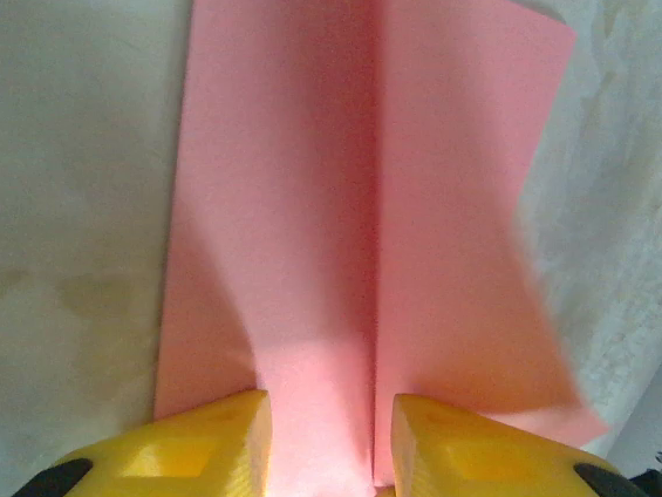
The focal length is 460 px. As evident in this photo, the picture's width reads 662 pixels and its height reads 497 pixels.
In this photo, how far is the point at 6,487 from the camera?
6.6 cm

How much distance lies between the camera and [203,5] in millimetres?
58

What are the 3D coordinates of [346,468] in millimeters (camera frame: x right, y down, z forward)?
(4, 63, 132)

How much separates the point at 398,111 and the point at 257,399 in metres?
0.061

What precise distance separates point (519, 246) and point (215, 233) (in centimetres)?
10.9

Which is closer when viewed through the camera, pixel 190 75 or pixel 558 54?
pixel 190 75

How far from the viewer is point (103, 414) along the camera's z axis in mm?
72

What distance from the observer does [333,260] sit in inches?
3.71

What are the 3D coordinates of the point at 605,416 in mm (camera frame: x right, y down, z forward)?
(247, 151, 412)

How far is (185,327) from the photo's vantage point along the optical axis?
0.076 meters

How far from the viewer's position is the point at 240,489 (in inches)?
2.58

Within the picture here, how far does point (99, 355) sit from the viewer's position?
2.67 inches

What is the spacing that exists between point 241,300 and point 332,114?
0.036m

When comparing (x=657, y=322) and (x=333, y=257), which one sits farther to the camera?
(x=657, y=322)

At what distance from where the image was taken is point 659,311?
37.6cm

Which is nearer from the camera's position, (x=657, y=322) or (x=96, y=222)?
(x=96, y=222)

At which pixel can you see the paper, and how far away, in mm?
[288,195], 80 mm

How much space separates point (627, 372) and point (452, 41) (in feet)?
1.321
